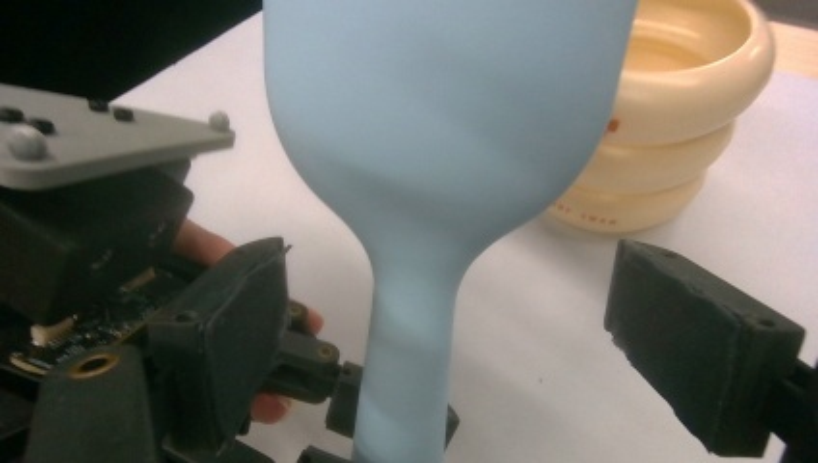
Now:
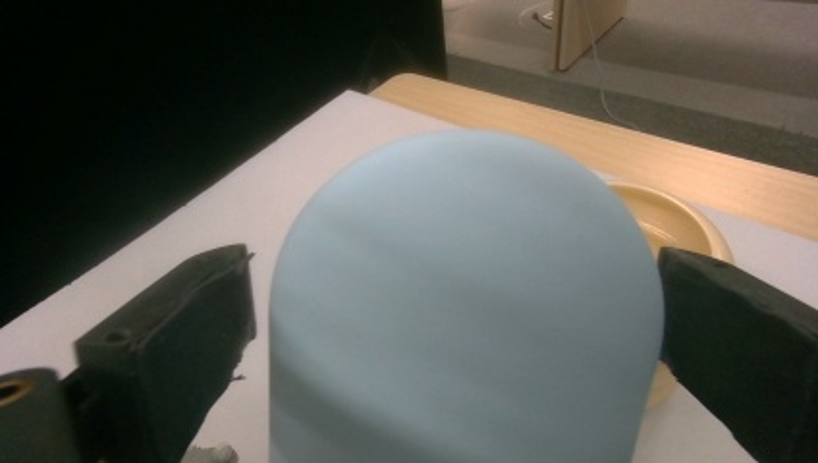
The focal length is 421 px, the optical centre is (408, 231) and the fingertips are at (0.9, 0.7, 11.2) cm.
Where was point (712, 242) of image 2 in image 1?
[756, 28]
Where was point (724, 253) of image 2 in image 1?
[761, 56]
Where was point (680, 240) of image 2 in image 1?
[705, 36]
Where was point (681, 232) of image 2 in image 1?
[714, 29]
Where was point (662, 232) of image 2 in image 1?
[684, 32]
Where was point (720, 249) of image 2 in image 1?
[761, 44]
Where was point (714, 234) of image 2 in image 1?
[763, 19]
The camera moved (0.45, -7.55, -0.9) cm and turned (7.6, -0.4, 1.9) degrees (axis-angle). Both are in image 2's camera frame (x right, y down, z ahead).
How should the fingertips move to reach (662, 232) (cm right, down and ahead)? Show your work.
Same point in image 1: (684, 32)
Lens distortion: small
With the camera's turn undone = (684, 32) rotated by (-7.6, 0.4, -1.9) degrees = (668, 87)
Disparity in y = 87 - 232 = -145 px
Pixels from centre = 87 - 231 = -144 px
Depth = (focal length * move down - pixels from centre * move ahead) / disparity = (421 * (-7.55) - (-144) * (-0.9)) / (-145) = (-3178.55 - 129.6) / (-145) = -3308.15 / (-145) = 22.8 cm
Right of the camera ~ 13.9 cm
Down from the camera ~ 0.1 cm
Offset = (right, down, depth) - fingertips = (13.9, 0.1, 22.8) - (0.9, 0.7, 11.2) = (13.0, -0.6, 11.6) cm
Would closing now pinch that exact spot? no
